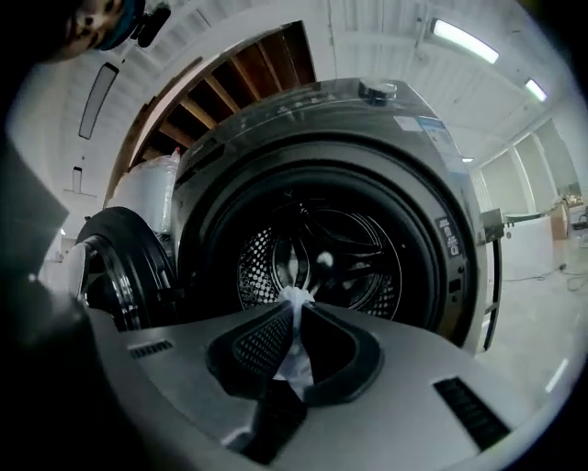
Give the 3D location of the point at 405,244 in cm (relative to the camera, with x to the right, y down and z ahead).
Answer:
(14.2, 1.3, 15.7)

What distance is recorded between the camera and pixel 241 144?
0.200m

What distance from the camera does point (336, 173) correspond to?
0.556 ft

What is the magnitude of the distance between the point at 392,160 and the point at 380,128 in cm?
5.0

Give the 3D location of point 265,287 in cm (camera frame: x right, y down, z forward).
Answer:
(-14.5, 23.6, 58.2)

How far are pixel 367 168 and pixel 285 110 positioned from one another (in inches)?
6.48

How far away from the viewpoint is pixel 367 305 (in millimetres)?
536

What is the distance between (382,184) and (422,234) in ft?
0.259

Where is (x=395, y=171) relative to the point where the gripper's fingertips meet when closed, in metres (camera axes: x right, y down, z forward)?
(0.129, -0.132, 0.039)

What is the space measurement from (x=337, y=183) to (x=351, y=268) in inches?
20.03

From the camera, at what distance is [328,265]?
0.618m

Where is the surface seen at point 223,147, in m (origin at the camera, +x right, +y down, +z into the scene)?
(-0.136, -0.158, 0.212)

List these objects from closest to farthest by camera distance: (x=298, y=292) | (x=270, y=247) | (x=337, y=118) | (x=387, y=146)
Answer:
(x=298, y=292) < (x=387, y=146) < (x=337, y=118) < (x=270, y=247)

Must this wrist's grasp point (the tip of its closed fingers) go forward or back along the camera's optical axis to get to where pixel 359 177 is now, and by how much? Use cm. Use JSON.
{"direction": "forward", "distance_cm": 5.4}

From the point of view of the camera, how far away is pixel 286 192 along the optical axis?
19.6cm

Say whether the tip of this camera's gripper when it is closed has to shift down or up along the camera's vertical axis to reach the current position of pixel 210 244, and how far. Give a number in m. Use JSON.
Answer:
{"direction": "up", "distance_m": 0.036}

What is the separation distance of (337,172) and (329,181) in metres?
0.016

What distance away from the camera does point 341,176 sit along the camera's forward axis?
168mm

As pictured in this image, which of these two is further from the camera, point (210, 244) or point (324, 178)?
point (210, 244)

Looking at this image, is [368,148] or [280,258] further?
[280,258]

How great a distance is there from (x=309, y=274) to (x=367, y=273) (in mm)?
263

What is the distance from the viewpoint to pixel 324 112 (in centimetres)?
17.0

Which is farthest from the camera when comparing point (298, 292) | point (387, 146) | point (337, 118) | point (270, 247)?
point (270, 247)

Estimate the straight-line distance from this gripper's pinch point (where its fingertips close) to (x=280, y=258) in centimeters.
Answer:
57.1

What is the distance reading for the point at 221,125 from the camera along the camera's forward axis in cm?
22.9

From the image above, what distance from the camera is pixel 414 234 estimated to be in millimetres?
141

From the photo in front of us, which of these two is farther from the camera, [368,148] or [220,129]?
[220,129]
